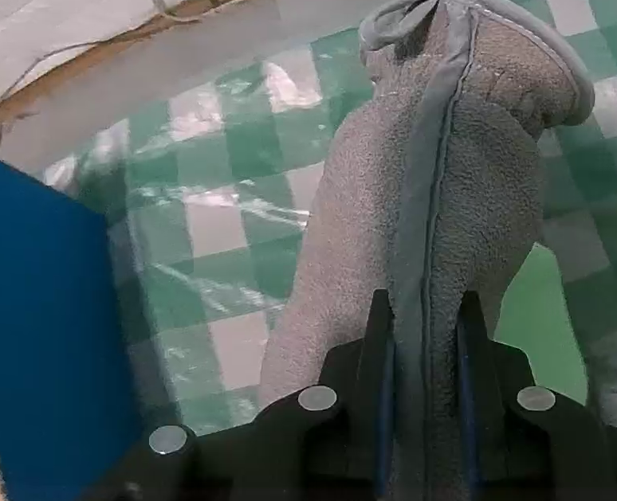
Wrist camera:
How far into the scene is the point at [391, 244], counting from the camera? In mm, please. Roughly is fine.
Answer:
119 millimetres.
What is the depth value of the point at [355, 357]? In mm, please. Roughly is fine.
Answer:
95 millimetres.
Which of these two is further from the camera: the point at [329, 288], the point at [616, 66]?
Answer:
The point at [616, 66].
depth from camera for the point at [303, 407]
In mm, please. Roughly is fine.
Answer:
81 millimetres.
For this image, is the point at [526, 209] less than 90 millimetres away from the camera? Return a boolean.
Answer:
False
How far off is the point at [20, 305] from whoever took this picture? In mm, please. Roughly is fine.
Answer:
188 millimetres.
